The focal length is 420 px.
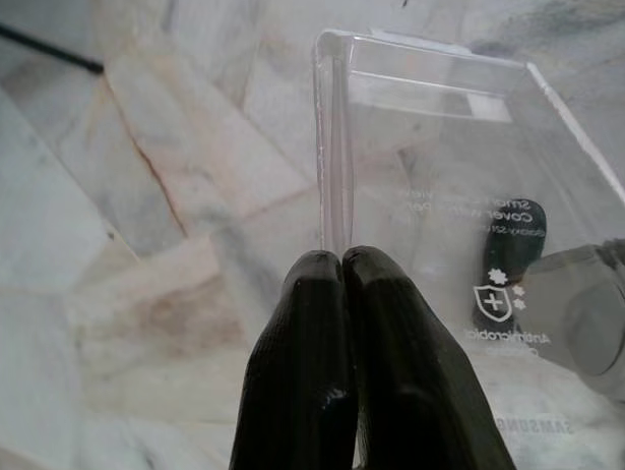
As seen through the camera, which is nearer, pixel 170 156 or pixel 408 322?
pixel 408 322

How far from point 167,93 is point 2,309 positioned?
0.580 m

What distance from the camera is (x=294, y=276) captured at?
9.3cm

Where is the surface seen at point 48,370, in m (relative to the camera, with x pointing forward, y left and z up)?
(0.832, 0.536, -0.276)

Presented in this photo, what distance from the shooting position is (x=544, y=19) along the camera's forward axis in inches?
25.84

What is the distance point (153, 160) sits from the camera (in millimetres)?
824

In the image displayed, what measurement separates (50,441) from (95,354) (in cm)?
19.9

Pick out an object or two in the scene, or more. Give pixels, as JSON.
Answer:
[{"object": "clear plastic package", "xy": [472, 235]}]

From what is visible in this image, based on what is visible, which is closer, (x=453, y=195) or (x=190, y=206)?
(x=453, y=195)

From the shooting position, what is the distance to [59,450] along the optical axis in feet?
2.655

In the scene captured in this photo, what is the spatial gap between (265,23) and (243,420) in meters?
0.865

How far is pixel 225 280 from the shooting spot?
72.6 centimetres

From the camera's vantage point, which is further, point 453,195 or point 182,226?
point 182,226

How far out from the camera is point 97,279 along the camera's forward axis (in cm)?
82.5

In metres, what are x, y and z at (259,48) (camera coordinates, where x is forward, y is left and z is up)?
(0.795, 0.103, 0.364)

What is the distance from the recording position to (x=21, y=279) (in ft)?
2.860

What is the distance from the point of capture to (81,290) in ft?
2.729

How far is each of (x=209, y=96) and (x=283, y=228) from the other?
0.319 meters
